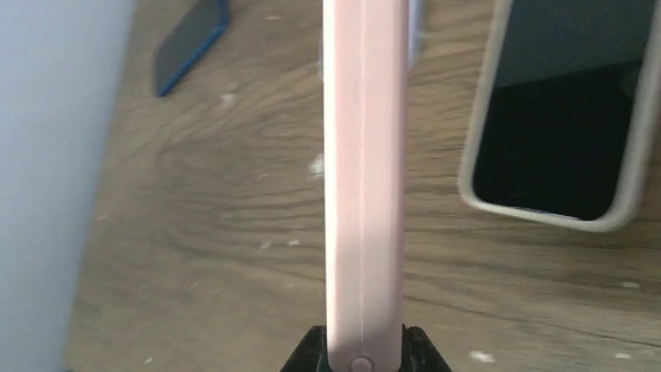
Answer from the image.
Question: Between saying the white-rimmed phone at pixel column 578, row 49 is on the photo's right and saying it is on the photo's left, which is accurate, the first or the second?
Answer: the first

Question: If the white-rimmed phone slid straight toward the gripper, which way would it move across this image, right or left?
Answer: left

